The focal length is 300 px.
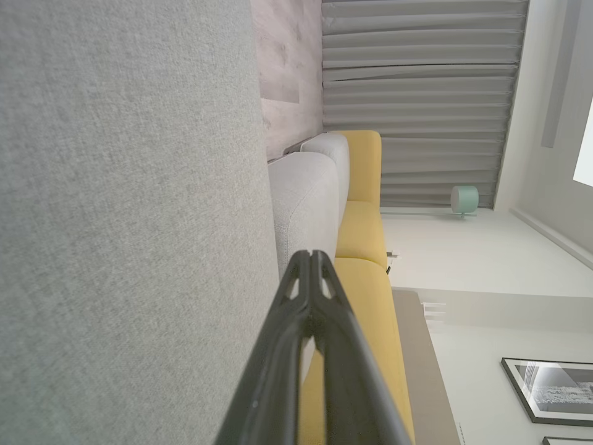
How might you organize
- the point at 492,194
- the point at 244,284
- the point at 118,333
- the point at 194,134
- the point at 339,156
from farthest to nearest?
1. the point at 492,194
2. the point at 339,156
3. the point at 244,284
4. the point at 194,134
5. the point at 118,333

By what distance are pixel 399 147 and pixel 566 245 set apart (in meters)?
1.891

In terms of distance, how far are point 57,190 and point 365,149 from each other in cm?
296.8

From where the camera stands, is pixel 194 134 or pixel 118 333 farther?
pixel 194 134

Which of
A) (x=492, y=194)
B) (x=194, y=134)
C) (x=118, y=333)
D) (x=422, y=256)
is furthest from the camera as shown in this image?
(x=492, y=194)

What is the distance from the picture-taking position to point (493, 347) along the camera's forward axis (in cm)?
178.7

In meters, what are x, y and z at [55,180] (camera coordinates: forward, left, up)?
(0.115, 0.091, 0.016)

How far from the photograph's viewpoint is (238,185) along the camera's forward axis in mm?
279

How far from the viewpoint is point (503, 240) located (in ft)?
8.723

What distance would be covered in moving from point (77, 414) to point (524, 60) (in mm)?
4090

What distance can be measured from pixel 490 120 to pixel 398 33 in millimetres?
1374

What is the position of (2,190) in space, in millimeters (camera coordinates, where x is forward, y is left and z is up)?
(98, 96, 11)

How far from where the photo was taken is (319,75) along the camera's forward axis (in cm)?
316.4

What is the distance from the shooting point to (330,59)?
334.4 cm

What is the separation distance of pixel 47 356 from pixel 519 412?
1.943 meters

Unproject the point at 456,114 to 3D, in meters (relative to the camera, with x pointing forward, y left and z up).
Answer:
(3.293, -1.767, 1.195)

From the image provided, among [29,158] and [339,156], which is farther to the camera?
[339,156]

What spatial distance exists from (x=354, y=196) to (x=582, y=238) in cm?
195.7

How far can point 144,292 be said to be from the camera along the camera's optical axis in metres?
0.158

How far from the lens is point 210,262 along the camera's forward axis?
0.224 m

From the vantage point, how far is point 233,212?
265 millimetres

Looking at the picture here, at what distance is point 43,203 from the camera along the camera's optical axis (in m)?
0.111
